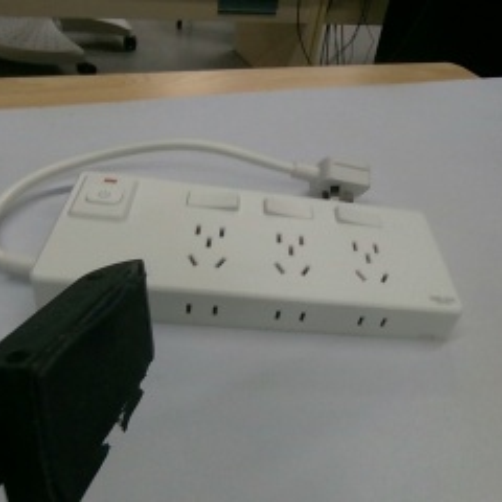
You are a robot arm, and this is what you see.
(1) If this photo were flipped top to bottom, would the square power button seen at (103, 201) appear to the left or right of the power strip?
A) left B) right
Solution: A)
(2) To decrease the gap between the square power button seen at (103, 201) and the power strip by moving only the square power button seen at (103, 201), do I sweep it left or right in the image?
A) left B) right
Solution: B)
